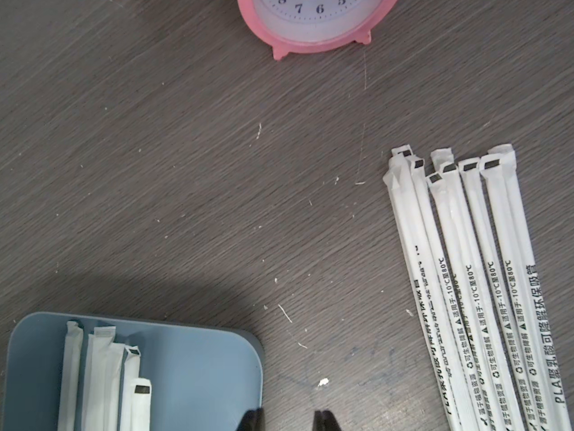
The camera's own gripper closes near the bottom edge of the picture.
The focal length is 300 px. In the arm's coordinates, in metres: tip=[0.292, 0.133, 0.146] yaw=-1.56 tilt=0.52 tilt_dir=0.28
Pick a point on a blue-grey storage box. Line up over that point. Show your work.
Blue-grey storage box: at (200, 365)
Spot straight below the gripper: (326, 330)
Gap right in the image ~ -0.098 m
Gap up in the image ~ -0.028 m
Image right, in the arm's axes = (cos(yaw), sin(yaw)) = (cos(-1.56), sin(-1.56)) = (0.011, -1.000)
Image up, in the arm's axes = (-sin(yaw), cos(yaw)) = (1.000, 0.011)
Move = gap right * image right + gap up * image up = -0.098 * (0.011, -1.000) + (-0.028) * (1.000, 0.011) = (-0.029, 0.098) m
New position = tip + move = (0.292, 0.133) + (-0.029, 0.098) = (0.263, 0.231) m
Distance to move = sqrt((-0.029)**2 + 0.098**2) = 0.102 m
Lined up before the move (within 0.02 m)? 0.102 >= 0.02, so no
